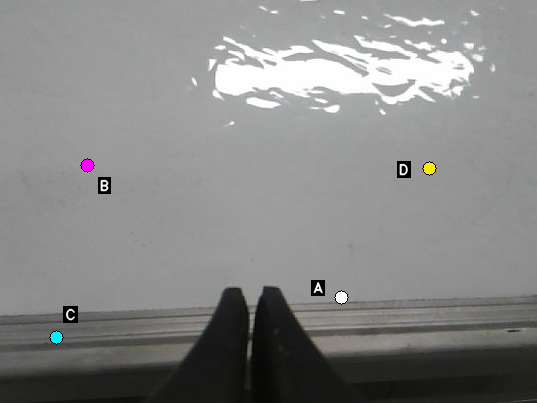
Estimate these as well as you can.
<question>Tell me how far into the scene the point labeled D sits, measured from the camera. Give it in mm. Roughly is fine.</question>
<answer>190</answer>
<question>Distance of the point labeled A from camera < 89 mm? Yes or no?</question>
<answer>No.</answer>
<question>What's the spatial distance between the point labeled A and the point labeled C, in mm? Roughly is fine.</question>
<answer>97</answer>
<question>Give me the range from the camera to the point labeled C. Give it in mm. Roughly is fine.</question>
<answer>159</answer>
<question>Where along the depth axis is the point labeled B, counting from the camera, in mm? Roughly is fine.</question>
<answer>172</answer>
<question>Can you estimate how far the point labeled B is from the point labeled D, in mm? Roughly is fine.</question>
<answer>128</answer>
